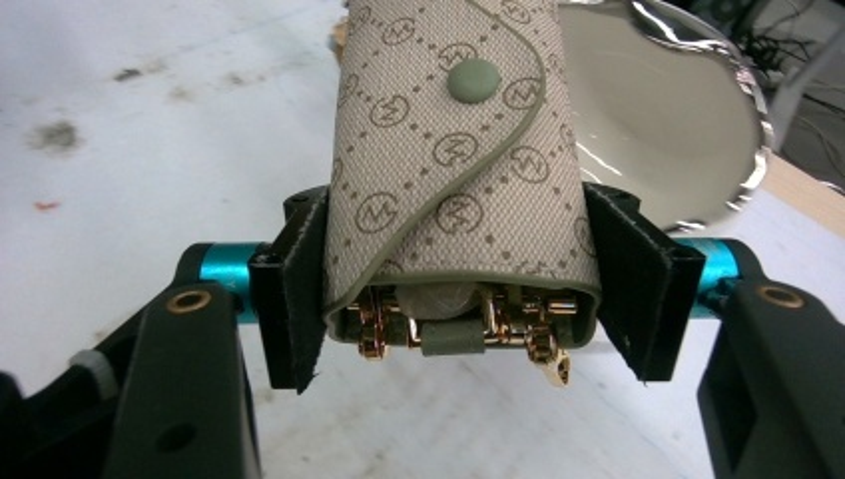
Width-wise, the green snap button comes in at 0.010 m.
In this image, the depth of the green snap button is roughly 0.088 m.
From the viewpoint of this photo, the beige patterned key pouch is 0.079 m away.
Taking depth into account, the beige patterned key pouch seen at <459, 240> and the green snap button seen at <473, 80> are 0.034 m apart.
